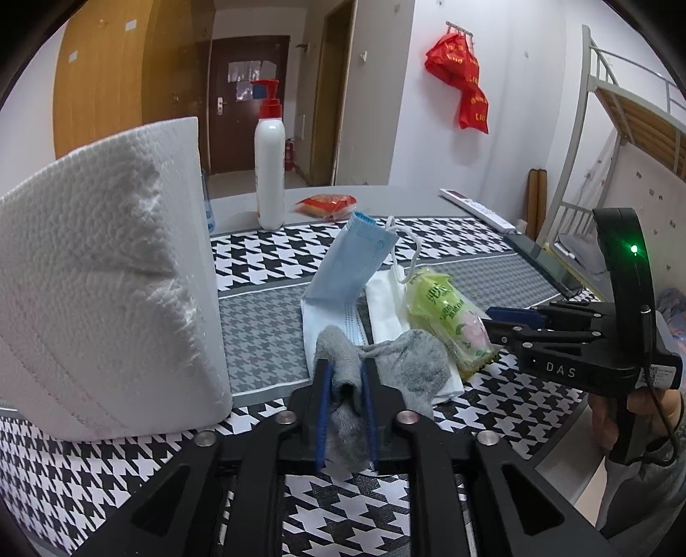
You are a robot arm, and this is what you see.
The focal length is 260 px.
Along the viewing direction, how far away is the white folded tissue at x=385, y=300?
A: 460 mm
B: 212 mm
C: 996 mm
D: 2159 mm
B
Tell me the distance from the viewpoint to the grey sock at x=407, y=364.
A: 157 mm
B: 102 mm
A
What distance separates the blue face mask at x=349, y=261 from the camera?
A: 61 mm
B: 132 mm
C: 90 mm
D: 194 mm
D
